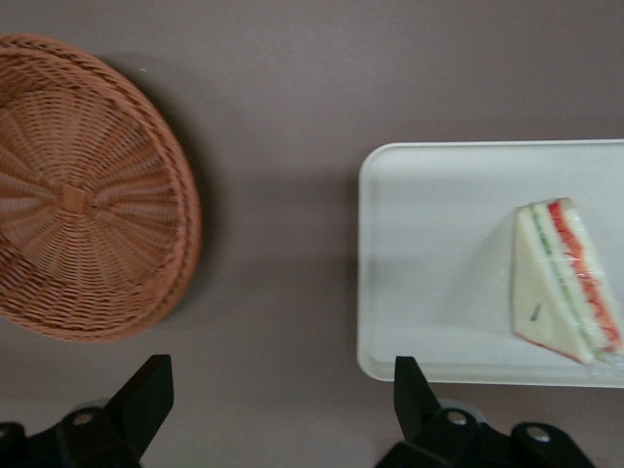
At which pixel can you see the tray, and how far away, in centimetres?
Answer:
(428, 253), 39.1 centimeters
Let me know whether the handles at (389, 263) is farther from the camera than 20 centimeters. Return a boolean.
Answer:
Not found
